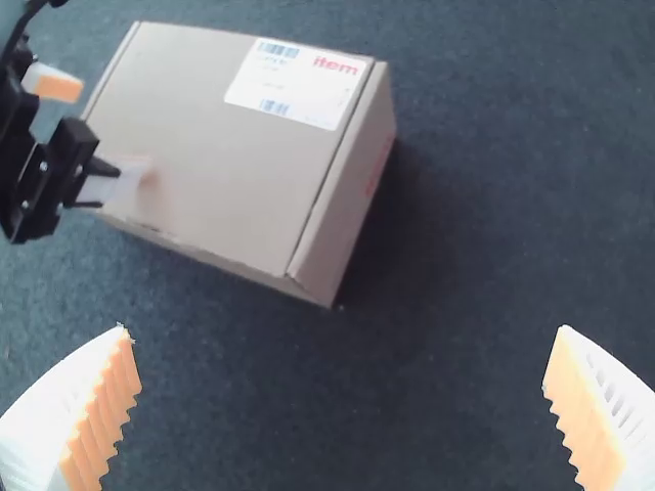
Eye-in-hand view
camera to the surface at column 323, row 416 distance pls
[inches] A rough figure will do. 13 inches
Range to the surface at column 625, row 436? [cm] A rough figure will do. 9 centimeters
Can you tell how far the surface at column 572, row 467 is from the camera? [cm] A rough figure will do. 29 centimeters
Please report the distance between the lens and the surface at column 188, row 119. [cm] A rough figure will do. 30 centimeters
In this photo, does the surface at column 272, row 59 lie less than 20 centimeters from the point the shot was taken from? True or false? false
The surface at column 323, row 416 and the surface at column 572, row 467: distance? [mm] 160 millimeters
